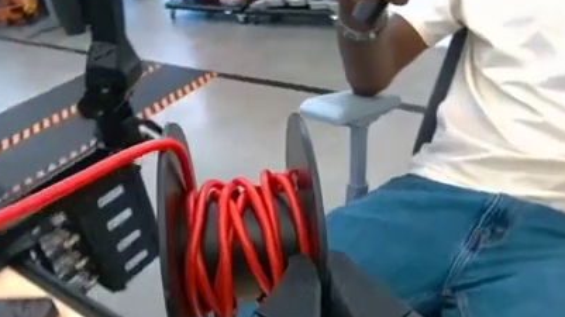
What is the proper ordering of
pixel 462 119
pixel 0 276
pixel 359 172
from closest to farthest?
pixel 0 276 < pixel 462 119 < pixel 359 172

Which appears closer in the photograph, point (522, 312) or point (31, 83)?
point (522, 312)

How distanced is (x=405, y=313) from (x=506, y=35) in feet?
2.54

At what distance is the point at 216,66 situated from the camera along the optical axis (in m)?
3.12

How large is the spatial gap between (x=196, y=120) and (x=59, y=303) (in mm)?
2040

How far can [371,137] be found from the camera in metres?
2.05

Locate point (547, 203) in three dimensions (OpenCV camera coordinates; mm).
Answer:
(395, 68, 674)

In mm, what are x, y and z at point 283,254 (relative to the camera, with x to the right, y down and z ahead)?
(0, 23, 108)

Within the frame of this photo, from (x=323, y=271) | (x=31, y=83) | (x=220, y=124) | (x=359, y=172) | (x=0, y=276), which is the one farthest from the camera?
(x=31, y=83)

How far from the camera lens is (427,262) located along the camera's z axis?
642mm

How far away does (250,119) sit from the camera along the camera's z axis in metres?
2.41

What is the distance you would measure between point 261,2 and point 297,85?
1220 mm

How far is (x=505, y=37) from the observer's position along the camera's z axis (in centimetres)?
73.5

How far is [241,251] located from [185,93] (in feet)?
9.11

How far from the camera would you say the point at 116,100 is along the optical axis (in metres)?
0.68

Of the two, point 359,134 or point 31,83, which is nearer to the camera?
point 359,134

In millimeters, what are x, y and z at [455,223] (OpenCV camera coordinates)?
(255, 96, 667)

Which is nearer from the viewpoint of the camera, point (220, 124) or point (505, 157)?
point (505, 157)

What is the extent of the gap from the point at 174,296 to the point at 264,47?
10.925 ft

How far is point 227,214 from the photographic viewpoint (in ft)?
0.37

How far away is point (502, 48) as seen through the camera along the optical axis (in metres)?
0.74

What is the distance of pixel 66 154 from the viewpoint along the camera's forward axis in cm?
233.2

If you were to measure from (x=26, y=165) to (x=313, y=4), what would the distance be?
218.6 cm
